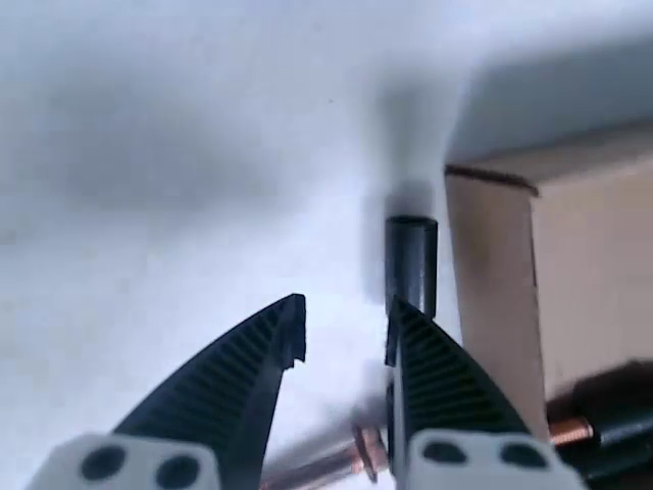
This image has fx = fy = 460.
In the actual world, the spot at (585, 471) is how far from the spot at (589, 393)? 1.3 inches
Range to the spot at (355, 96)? 6.0 inches
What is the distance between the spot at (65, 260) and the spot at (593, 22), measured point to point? 7.9 inches
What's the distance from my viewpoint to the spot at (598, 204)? 7.4 inches
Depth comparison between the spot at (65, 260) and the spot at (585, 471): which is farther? The spot at (585, 471)
